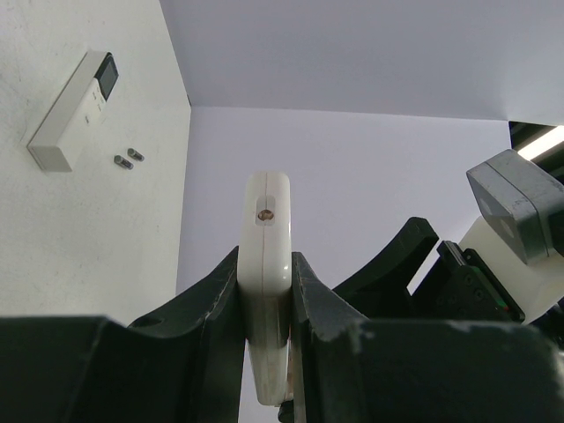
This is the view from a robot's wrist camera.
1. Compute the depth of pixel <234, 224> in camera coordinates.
86.8 cm
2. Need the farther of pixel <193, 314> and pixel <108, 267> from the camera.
pixel <108, 267>
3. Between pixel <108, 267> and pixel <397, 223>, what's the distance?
69.2 cm
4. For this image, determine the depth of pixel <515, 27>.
69.5 cm
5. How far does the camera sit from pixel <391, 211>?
89.8 cm
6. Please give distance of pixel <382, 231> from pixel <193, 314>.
85.0 cm
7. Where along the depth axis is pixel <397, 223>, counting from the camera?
88.7 cm
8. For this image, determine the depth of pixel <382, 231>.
88.1 cm
